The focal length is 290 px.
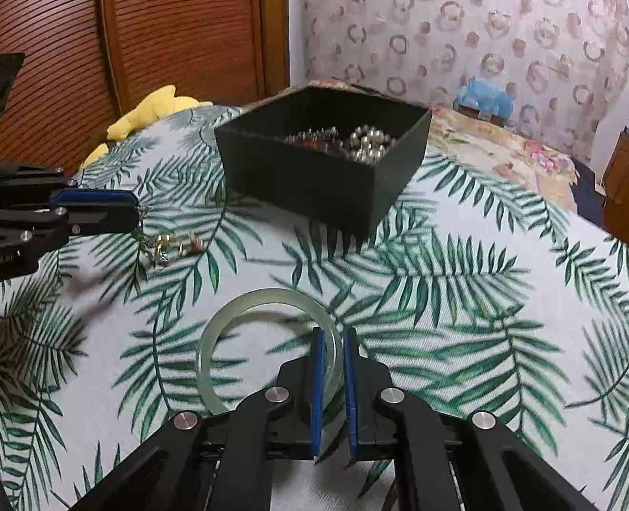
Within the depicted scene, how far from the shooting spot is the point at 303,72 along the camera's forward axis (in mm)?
2061

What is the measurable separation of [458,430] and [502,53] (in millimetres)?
2078

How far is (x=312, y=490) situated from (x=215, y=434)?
6.0 cm

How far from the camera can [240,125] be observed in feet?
0.701

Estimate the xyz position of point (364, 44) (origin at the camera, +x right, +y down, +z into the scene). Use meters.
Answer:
(0.322, -1.498, 1.666)

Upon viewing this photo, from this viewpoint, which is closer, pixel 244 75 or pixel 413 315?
pixel 413 315

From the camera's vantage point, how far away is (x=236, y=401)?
0.122 meters

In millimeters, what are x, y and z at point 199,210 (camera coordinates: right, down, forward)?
(-92, -36, 220)

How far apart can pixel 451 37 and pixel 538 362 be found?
2.032 m

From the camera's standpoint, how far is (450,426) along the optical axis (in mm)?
66

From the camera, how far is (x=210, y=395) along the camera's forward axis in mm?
123

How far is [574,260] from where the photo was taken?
16.5cm

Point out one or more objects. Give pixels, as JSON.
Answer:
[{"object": "wooden wardrobe door", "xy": [145, 29]}, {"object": "pale green jade bangle", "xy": [222, 321]}]

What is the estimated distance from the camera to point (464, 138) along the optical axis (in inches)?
37.99

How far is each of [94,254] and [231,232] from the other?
128mm

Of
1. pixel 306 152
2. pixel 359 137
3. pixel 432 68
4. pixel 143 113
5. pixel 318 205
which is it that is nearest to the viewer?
pixel 306 152

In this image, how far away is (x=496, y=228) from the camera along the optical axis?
0.627 feet

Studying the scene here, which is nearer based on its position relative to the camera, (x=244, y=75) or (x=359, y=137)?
(x=359, y=137)
